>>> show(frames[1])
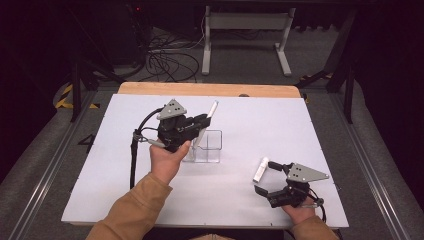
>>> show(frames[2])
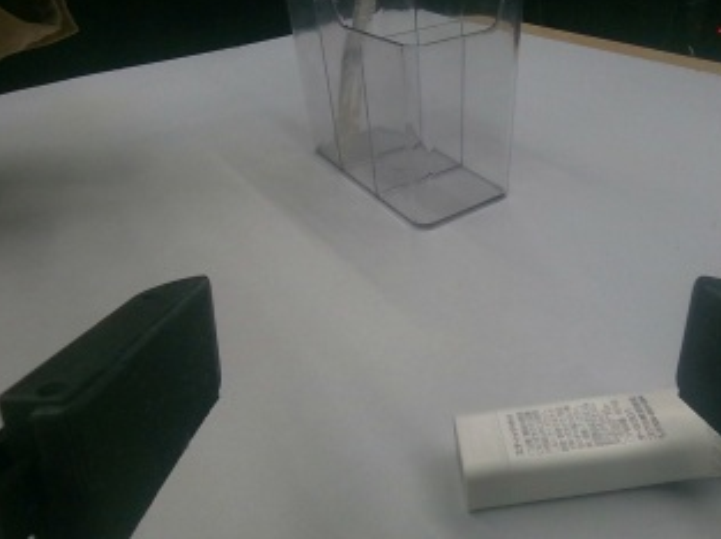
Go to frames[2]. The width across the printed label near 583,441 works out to 1.2 cm.
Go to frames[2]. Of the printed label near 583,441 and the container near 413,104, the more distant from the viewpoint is the container.
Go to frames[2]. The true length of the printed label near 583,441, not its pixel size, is 3.9 cm.
